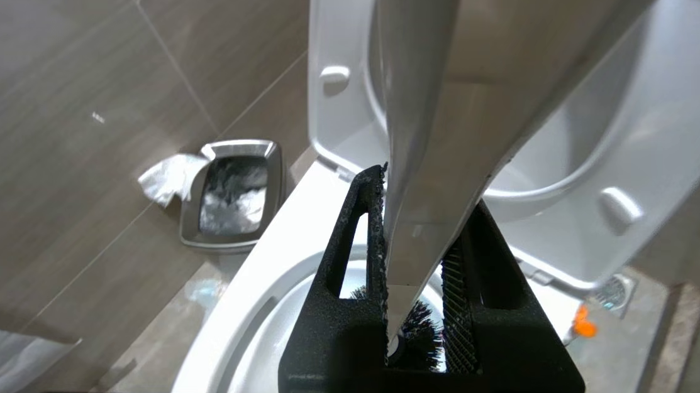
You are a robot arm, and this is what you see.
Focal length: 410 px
further back: the surface at (244, 315) or the surface at (619, 218) - the surface at (244, 315)
the surface at (143, 334) or the surface at (196, 81) farther away - the surface at (143, 334)
closest to lens, the surface at (596, 262) or the surface at (115, 219) - the surface at (596, 262)
the surface at (200, 302) distance to camera - 95.1 centimeters
